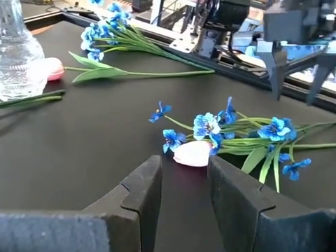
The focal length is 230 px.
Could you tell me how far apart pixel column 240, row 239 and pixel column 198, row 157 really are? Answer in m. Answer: roughly 0.187 m
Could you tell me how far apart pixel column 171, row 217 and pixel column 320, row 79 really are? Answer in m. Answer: roughly 0.246 m
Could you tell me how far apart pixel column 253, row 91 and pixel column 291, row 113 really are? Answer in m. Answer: roughly 0.087 m
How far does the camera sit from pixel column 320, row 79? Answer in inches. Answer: roughly 11.1 in
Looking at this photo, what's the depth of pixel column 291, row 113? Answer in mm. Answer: roughly 432 mm
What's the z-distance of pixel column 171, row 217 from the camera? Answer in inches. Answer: roughly 8.7 in
